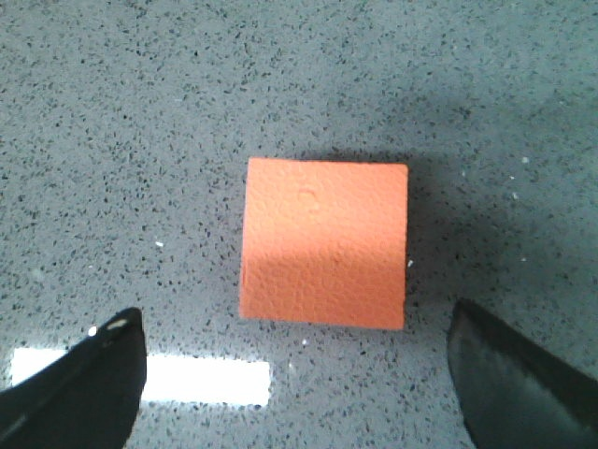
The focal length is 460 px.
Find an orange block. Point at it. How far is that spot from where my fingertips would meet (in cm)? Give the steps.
Where the fingertips would meet: at (307, 340), depth ~ 11.7 cm
Orange block: at (324, 226), depth ~ 17.1 cm
Ahead = object depth - fingertip depth = 17.1 - 11.7 = 5.4 cm
Right of the fingertips ~ 0.8 cm
Down from the fingertips ~ -2.7 cm
Total distance = sqrt(ahead**2 + right**2 + down**2) = sqrt(5.4**2 + 0.8**2 + (-2.7)**2) = 6.1 cm
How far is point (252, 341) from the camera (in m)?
0.227
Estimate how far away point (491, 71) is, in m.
0.240
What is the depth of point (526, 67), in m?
0.239
